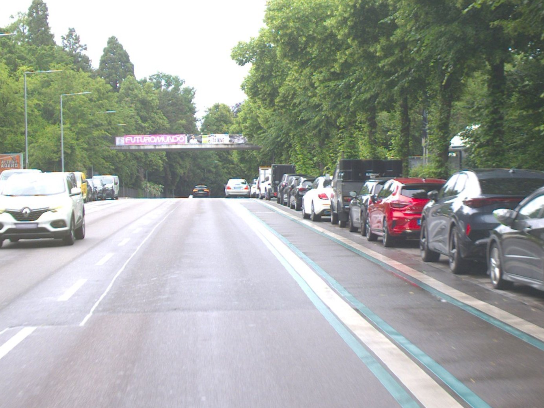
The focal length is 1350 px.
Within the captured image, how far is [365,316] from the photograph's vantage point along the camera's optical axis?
14632 millimetres

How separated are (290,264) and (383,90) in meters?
33.5

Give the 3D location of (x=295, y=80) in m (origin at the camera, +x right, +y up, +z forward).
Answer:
(1.41, 7.25, 79.73)

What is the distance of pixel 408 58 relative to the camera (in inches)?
1815

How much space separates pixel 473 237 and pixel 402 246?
7431 millimetres

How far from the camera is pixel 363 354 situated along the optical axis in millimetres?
11363

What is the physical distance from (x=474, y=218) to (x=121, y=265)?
19.4ft

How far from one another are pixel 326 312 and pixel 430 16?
72.7ft

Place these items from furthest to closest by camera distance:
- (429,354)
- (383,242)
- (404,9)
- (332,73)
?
(332,73) > (404,9) > (383,242) > (429,354)

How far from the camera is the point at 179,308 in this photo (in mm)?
15580

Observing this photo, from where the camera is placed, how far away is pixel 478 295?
16.8 m

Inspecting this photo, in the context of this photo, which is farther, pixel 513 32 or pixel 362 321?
pixel 513 32

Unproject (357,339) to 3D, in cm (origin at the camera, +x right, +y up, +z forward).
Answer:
(80, -125, 1259)

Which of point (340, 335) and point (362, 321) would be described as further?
point (362, 321)

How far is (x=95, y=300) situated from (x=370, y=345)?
5331mm

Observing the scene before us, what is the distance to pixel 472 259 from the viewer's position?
20.0m

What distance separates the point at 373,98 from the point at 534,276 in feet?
131

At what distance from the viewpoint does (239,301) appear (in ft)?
54.1

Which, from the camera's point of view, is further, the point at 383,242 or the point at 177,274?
the point at 383,242

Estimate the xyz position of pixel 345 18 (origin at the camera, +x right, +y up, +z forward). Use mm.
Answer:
(2175, 5481, 40169)

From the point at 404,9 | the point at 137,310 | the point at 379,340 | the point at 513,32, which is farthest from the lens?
the point at 404,9

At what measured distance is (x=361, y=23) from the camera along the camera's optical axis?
39951 mm

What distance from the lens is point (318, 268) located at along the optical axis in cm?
2129
